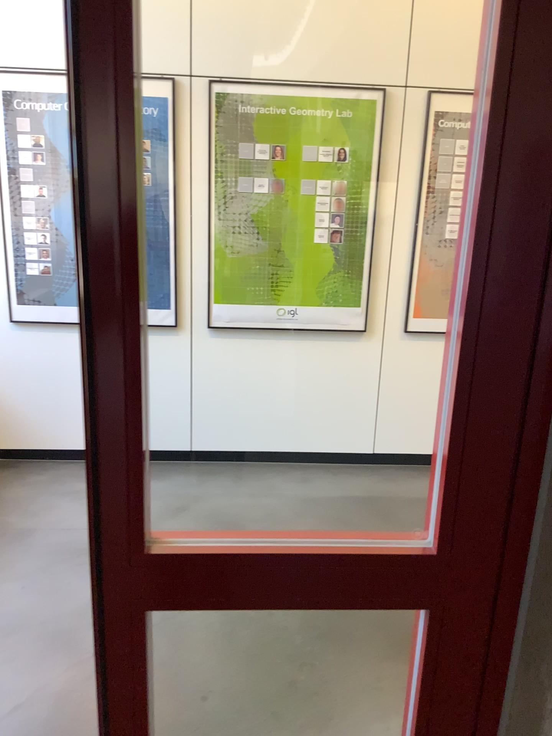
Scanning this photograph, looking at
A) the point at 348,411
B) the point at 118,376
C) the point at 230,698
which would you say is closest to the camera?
the point at 118,376

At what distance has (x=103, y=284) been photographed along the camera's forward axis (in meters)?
0.74

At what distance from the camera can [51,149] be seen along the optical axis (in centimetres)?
316

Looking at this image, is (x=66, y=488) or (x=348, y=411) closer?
(x=66, y=488)

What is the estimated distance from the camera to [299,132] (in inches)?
128

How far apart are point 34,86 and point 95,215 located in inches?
112

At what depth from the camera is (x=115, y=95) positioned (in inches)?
26.9

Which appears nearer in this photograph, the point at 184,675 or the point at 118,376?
the point at 118,376

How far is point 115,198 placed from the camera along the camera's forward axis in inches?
28.0

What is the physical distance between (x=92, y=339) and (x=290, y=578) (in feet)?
1.39

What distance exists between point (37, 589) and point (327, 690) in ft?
4.01

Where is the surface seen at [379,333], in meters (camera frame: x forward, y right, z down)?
(3.56, 0.61, -0.15)

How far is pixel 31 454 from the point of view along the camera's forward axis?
3.63 meters

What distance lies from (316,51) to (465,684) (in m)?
3.05

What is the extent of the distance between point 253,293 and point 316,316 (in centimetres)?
38

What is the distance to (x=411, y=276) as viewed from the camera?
3.48m

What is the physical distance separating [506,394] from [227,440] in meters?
2.96

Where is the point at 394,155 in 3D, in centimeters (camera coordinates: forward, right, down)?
(330, 64, -110)

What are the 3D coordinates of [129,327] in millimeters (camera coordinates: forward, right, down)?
(752, -179, -40)

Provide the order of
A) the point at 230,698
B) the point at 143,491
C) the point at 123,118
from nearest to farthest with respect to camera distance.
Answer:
the point at 123,118, the point at 143,491, the point at 230,698

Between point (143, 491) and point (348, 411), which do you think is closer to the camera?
point (143, 491)

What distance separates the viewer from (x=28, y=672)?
203 centimetres

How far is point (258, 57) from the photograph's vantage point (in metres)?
3.14
